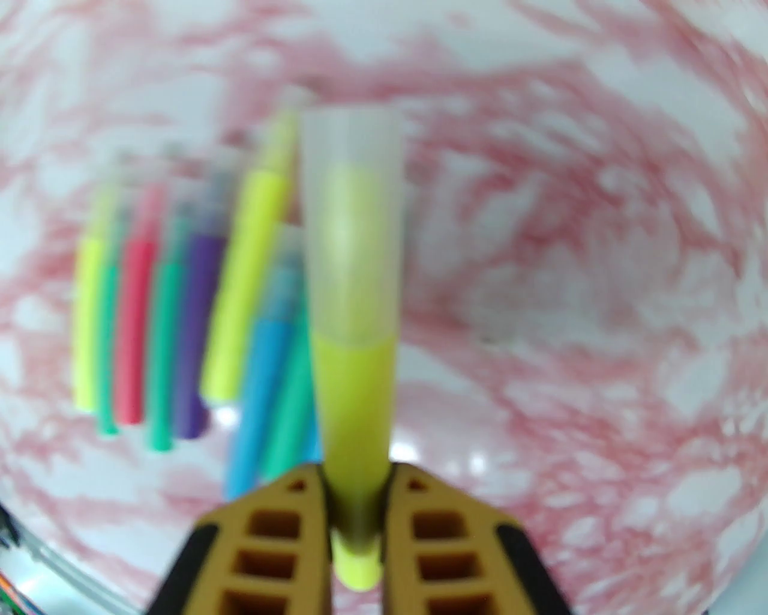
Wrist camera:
(1) Suppose the lens is sharp at the distance of the pale translucent pen cap located at column 353, row 169. Is the blue pen located at column 273, row 330 blurry from being behind the focus or in front of the focus?
Solution: behind the focus
(2) For an observer way out past the pale translucent pen cap located at column 353, row 169 and the blue pen located at column 273, row 330, facing the camera, which would be the background object, the pale translucent pen cap located at column 353, row 169 or the blue pen located at column 273, row 330?
Solution: the pale translucent pen cap
